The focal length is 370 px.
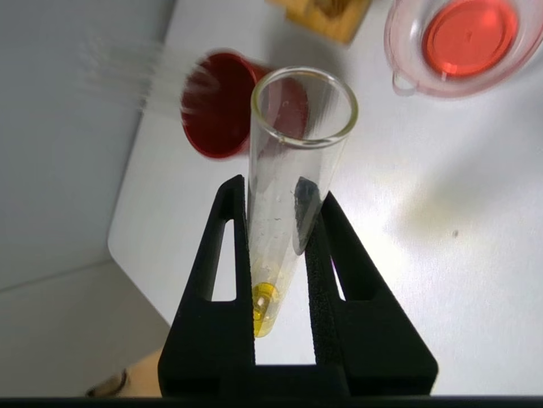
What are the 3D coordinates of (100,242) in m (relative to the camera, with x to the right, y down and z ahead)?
(-0.265, 0.060, 0.544)

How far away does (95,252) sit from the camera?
546 mm

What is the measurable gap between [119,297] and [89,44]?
1.511 ft

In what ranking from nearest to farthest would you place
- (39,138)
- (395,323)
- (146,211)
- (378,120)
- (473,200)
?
1. (395,323)
2. (473,200)
3. (378,120)
4. (39,138)
5. (146,211)

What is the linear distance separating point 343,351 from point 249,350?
1.8 cm

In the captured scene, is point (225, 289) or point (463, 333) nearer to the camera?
point (463, 333)

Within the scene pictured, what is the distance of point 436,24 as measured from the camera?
268 mm

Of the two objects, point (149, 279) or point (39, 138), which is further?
point (149, 279)

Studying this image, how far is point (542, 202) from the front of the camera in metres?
0.25

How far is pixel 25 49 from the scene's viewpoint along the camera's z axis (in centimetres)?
32.4

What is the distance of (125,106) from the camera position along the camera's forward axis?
0.45 m

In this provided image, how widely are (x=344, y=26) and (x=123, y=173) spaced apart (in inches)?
14.00

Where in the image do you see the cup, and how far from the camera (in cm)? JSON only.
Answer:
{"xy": [218, 107], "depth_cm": 31.1}

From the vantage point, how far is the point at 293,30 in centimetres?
33.7

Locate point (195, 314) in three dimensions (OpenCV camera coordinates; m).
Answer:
(-0.017, 0.024, 0.079)

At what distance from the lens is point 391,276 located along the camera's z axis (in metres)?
0.32

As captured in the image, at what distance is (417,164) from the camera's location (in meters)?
0.29

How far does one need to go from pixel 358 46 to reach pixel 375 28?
0.059 ft
